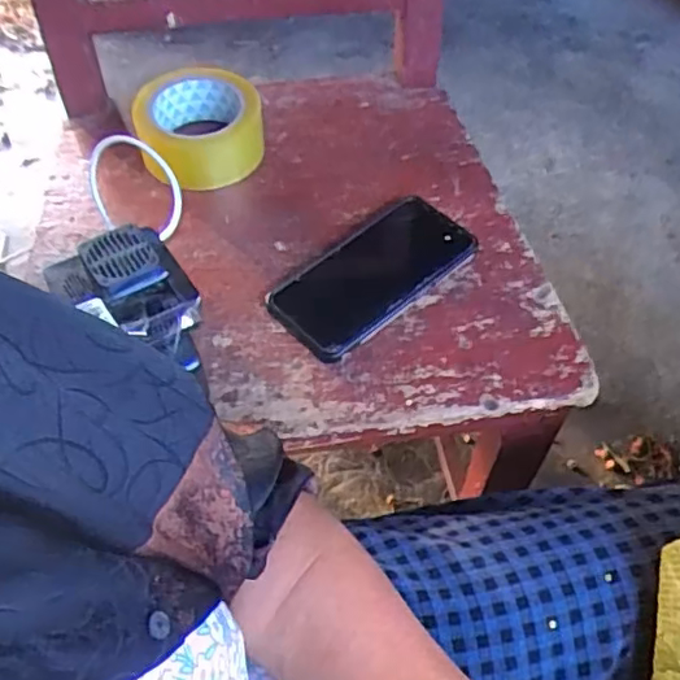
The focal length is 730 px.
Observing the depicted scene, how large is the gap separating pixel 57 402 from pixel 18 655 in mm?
91

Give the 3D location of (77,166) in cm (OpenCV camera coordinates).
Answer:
(-23.2, -15.3, 64.2)

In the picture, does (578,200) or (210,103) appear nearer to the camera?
(210,103)

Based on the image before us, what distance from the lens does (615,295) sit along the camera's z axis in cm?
116.4

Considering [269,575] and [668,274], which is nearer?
[269,575]

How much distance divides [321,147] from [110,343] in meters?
0.409

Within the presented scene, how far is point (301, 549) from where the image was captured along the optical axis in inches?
13.87

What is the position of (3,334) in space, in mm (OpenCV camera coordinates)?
(-126, -2, 271)

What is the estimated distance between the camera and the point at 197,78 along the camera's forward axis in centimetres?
64.5

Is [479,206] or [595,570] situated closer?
[595,570]

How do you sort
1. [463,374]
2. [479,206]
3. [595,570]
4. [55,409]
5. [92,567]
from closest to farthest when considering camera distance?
[92,567]
[55,409]
[595,570]
[463,374]
[479,206]

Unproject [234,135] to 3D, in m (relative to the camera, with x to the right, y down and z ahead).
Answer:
(-0.090, -0.175, 0.622)

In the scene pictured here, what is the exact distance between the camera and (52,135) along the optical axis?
1334mm

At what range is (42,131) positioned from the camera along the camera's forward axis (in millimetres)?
1360

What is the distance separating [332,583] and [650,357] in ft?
2.941

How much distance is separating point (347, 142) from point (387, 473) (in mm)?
492

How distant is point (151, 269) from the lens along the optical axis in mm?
458

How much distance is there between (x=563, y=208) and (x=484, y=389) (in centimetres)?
86.3

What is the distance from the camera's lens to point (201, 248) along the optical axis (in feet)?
1.920

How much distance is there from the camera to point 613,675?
42.1cm

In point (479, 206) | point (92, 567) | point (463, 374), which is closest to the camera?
point (92, 567)

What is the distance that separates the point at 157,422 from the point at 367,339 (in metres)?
0.257

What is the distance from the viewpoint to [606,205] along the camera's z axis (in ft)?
4.244
